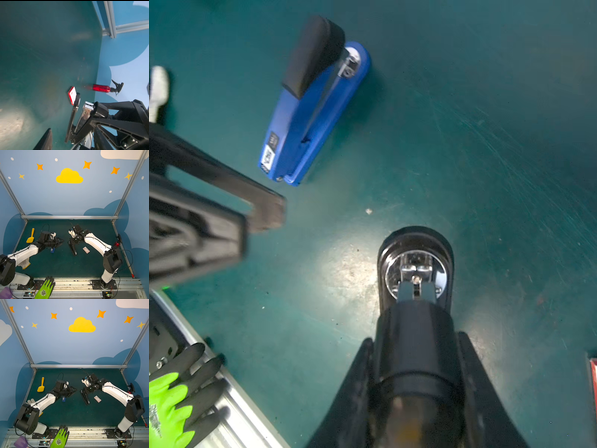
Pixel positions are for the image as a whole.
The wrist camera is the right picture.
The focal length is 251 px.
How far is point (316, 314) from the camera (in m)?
0.268
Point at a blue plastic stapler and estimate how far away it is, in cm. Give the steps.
Position in the image: (314, 112)
Endpoints: (262, 171), (345, 34)
Size in the image = sqrt((345 - 262)^2 + (171 - 34)^2) = 160 px
True size ≈ 14.1 cm
Depth = focal length * true size / size in the image = 251 * 14.1 / 160 = 22.1 cm
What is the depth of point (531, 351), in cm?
20.3
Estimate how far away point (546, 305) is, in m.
0.200
